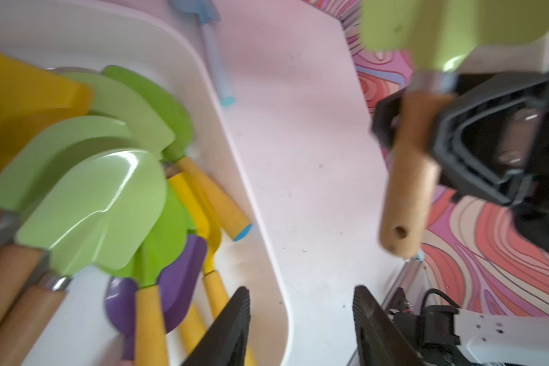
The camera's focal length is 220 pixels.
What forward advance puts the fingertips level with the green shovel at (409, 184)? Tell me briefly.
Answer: 3.7 centimetres more.
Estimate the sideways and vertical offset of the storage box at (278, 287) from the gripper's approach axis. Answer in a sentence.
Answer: Aligning the claw with the storage box at (278, 287) in the end effector's frame takes 2.4 centimetres left and 12.3 centimetres down.
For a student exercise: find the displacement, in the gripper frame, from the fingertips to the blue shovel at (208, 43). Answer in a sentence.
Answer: The move is 13.1 centimetres left, 10.0 centimetres up and 29.9 centimetres forward.
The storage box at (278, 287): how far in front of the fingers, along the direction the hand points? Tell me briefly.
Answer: Around 10.0 centimetres to go.
